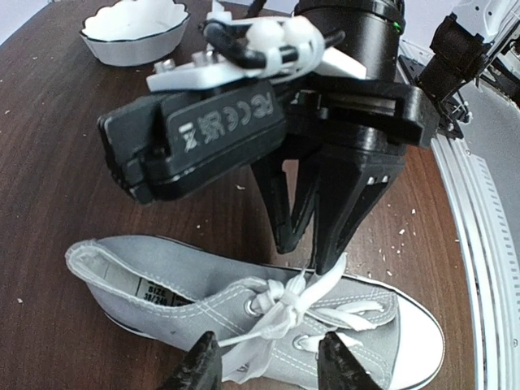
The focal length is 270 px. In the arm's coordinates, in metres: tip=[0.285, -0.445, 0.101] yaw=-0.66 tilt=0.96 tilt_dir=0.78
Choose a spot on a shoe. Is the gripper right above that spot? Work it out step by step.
Shoe: pixel (168, 292)
Where the gripper would land: (261, 345)
Offset right in the image ~ -0.050 m
Offset up in the image ~ 0.029 m
Image right, in the arm's axes = (cos(yaw), sin(yaw)) = (cos(-0.66), sin(-0.66)) = (0.790, -0.613)
Image up, in the arm's axes = (-sin(yaw), cos(yaw)) = (0.613, 0.790)
Move = offset right * image right + offset up * image up = -0.050 * (0.790, -0.613) + 0.029 * (0.613, 0.790) = (-0.022, 0.054) m
New position = tip + move = (0.285, -0.445) + (-0.022, 0.054) = (0.263, -0.391) m
Distance to move = sqrt((-0.022)**2 + 0.054**2) = 0.058 m
Lined up (within 0.02 m)? 0.058 >= 0.02, so no
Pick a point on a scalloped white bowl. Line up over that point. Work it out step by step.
Scalloped white bowl: pixel (132, 32)
Where the gripper would land: (261, 345)
Offset right in the image ~ -0.178 m
Offset up in the image ~ 0.350 m
Image right, in the arm's axes = (cos(yaw), sin(yaw)) = (cos(-0.66), sin(-0.66)) = (0.790, -0.613)
Image up, in the arm's axes = (-sin(yaw), cos(yaw)) = (0.613, 0.790)
Move = offset right * image right + offset up * image up = -0.178 * (0.790, -0.613) + 0.350 * (0.613, 0.790) = (0.074, 0.386) m
New position = tip + move = (0.285, -0.445) + (0.074, 0.386) = (0.359, -0.059) m
Distance to move = sqrt(0.074**2 + 0.386**2) = 0.393 m
Lined up already (within 0.02 m)? 0.393 >= 0.02, so no
